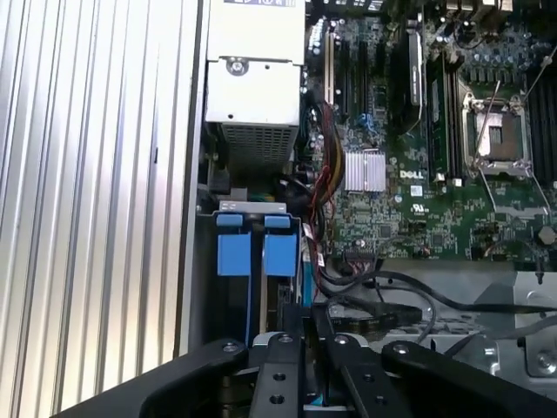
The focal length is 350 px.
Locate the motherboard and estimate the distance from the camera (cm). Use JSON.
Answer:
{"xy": [419, 174], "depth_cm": 38.1}

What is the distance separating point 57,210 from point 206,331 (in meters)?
0.220

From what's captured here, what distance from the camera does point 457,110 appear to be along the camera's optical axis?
38.9cm

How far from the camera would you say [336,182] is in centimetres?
31.1

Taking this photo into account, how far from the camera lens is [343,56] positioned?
1.280 feet

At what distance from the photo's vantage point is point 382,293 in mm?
373

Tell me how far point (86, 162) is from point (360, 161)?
301 millimetres

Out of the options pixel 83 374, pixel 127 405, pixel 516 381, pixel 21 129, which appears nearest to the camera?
pixel 127 405

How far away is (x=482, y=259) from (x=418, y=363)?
1.110 feet

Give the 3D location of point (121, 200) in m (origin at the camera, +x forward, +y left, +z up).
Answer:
(0.377, 0.172, 0.014)

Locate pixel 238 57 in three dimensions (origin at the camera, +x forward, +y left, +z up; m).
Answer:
(0.230, 0.027, 0.104)

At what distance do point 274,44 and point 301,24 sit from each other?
25 millimetres

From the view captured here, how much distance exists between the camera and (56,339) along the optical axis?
349 millimetres

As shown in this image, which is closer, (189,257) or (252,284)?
(189,257)

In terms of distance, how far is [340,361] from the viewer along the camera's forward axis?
0.301 ft

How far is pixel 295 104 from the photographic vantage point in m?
0.229

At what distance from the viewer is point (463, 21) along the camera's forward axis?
40.1 cm

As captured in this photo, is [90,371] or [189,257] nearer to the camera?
[189,257]
